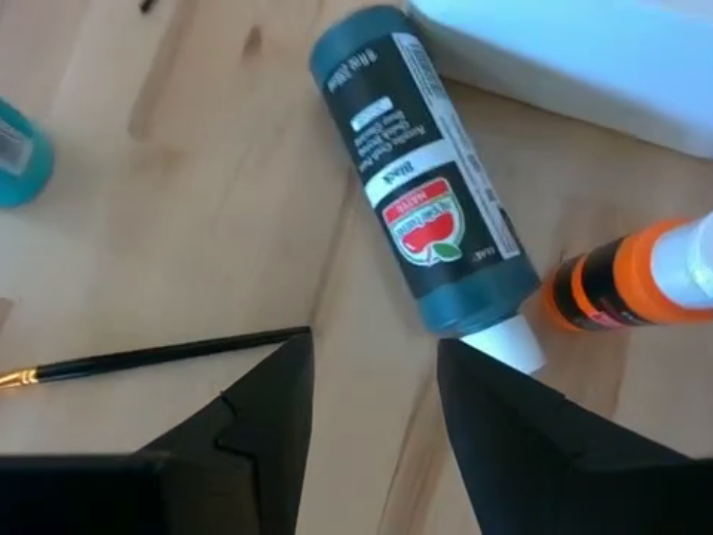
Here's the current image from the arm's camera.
<question>How far is the orange bottle @ <655, 275> located from the black-handled brush @ <135, 361>? Measure in centimeters. Leave out the unit.</question>
<answer>20.8</answer>
<question>How far does the camera sit from the orange bottle @ <655, 275>? Measure in centimeters. Leave out the unit.</question>
<answer>14.8</answer>
<question>How far does the black-handled brush @ <135, 361> lie from the point of view of this shot? Measure in centimeters. Leave out the unit.</question>
<answer>21.7</answer>
<question>camera to the point at <351, 284> distance pls
Measure in centimeters. Leave out the unit.</question>
<answer>22.7</answer>
<question>Between the point at <453, 128> and the point at <254, 409>, which is nearer the lens?</question>
<answer>point at <254, 409></answer>
<question>Need depth of the dark teal paint bottle @ <425, 193> from the camera. Measure in centimeters. Leave out the unit.</question>
<answer>18.5</answer>
<question>Depth check: which is nearer the camera, the point at <568, 54> or the point at <651, 140>?</question>
<answer>point at <568, 54></answer>
